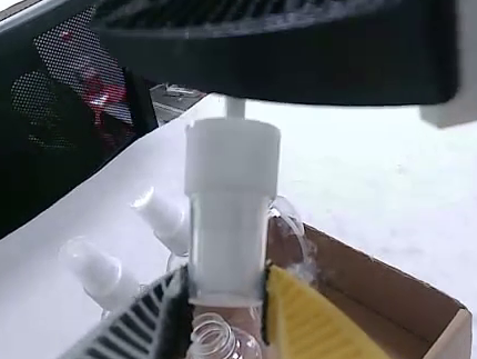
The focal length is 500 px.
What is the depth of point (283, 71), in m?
0.085
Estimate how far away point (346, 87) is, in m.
0.084
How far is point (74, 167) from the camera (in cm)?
65.4
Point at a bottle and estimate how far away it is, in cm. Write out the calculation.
Pixel: (110, 283)
Endpoints: (82, 284), (116, 259)
Apparent size = sqrt((116 - 82)**2 + (284 - 259)**2) = 42 px
True size ~ 1.9 cm
Depth = focal length * true size / apparent size = 500 * 1.9 / 42 = 22.6 cm
